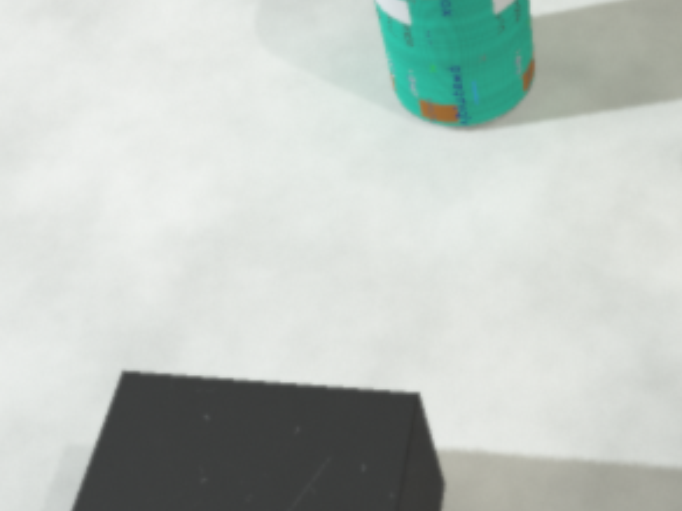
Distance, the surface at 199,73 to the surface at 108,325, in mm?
Approx. 140 mm.
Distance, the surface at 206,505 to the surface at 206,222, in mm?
Approx. 177 mm.
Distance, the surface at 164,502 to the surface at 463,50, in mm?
Approx. 215 mm.
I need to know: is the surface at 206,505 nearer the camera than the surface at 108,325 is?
Yes.
